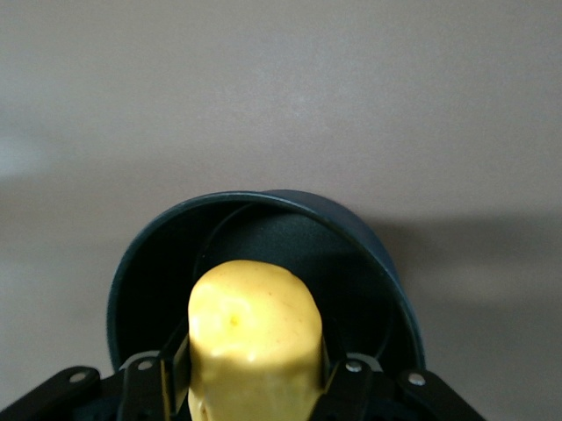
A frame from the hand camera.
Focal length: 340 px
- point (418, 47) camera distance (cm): 21.3
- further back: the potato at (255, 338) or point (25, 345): point (25, 345)
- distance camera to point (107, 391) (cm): 10.8
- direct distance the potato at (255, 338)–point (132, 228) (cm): 20.5
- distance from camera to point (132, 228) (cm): 29.0
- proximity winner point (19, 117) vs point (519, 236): point (519, 236)
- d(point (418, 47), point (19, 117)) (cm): 34.3
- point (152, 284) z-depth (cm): 21.3
